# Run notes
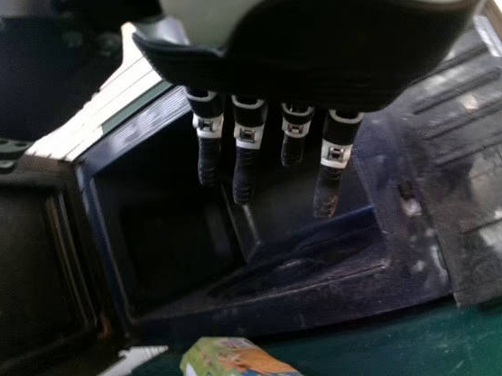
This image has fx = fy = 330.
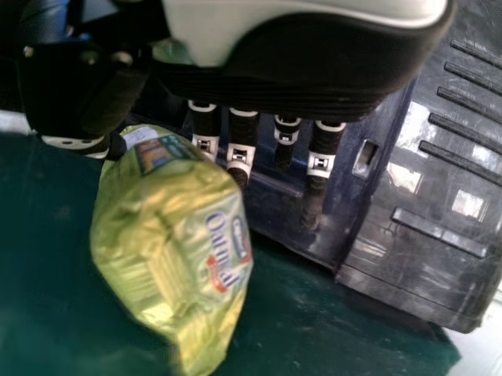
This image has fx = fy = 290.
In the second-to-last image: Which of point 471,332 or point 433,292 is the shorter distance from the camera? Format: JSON {"estimate": "point 471,332"}
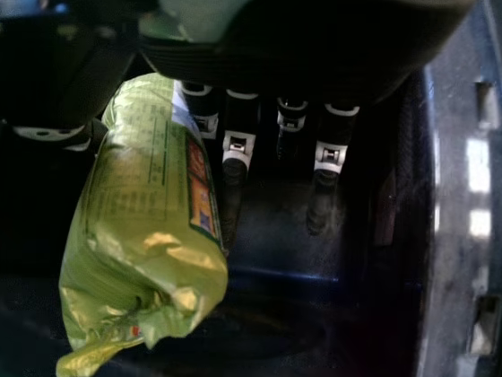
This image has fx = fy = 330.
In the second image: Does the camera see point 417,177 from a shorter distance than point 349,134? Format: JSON {"estimate": true}
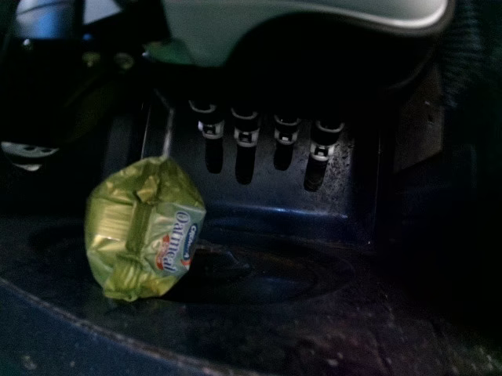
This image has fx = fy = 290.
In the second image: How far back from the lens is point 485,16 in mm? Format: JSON {"estimate_mm": 132}
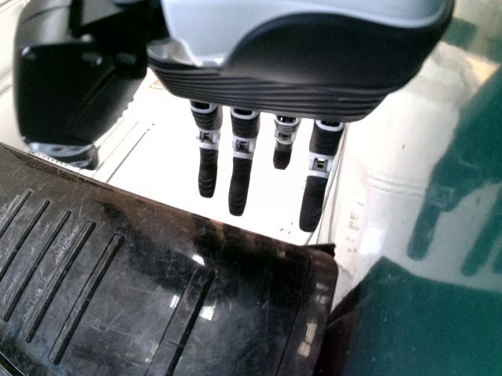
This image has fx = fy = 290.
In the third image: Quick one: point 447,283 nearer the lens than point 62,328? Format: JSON {"estimate": true}
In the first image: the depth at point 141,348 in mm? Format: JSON {"estimate_mm": 349}
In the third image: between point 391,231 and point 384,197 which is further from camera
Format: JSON {"estimate": "point 384,197"}
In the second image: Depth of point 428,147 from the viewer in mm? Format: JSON {"estimate_mm": 146}
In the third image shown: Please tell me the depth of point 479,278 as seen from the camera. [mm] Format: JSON {"estimate_mm": 105}
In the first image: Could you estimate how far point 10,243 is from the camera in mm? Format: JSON {"estimate_mm": 271}
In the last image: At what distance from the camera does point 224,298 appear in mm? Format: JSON {"estimate_mm": 102}
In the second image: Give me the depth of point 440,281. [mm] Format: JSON {"estimate_mm": 137}
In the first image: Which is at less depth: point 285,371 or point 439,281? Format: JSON {"estimate": "point 285,371"}
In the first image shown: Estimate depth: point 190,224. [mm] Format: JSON {"estimate_mm": 520}
